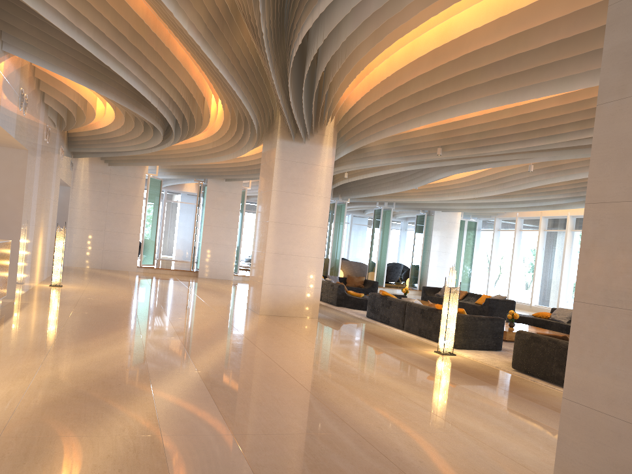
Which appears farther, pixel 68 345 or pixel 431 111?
pixel 431 111

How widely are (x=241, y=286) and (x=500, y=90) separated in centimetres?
1277

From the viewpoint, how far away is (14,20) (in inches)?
289

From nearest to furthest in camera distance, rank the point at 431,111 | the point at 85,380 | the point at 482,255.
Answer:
the point at 85,380
the point at 431,111
the point at 482,255

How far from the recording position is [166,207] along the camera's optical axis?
27.7 meters

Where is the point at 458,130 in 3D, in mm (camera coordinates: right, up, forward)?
(2600, 1949, 10657)

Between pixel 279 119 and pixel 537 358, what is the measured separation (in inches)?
266

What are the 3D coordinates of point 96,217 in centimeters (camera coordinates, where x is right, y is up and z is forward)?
(-743, 64, 1982)

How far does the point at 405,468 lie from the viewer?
382cm

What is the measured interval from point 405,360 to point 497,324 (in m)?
2.46

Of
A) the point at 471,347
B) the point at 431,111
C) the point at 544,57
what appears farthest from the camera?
the point at 471,347

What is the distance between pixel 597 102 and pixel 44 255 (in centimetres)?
1298

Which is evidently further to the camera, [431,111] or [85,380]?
[431,111]

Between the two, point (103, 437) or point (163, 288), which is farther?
point (163, 288)

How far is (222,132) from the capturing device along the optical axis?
13.9m

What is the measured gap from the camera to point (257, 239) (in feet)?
40.5

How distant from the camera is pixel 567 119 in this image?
8613 millimetres

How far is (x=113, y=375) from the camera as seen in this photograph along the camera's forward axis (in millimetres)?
5567

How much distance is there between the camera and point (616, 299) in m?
3.34

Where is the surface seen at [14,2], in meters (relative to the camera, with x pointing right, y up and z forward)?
(-3.54, 2.75, 7.05)

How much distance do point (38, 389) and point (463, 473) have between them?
349cm

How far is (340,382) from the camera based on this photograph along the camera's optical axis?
6.19 m

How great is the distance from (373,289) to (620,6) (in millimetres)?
15717
